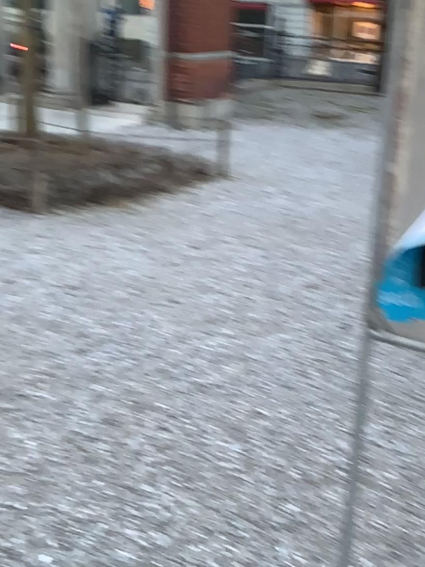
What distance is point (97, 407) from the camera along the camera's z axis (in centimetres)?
335

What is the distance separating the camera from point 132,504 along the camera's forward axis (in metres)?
2.71

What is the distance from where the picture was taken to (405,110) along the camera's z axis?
4.68 ft

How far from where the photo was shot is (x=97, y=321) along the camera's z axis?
4.24m

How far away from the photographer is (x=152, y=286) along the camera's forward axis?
15.7ft

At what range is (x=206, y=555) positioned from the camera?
2.47 metres

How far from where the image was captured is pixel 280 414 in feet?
10.9

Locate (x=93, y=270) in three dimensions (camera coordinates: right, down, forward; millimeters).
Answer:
(-709, -79, 5027)

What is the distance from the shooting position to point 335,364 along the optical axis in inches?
151

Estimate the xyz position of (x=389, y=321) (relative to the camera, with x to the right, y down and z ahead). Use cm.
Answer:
(33, 7, 155)

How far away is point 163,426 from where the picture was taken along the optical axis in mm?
3212
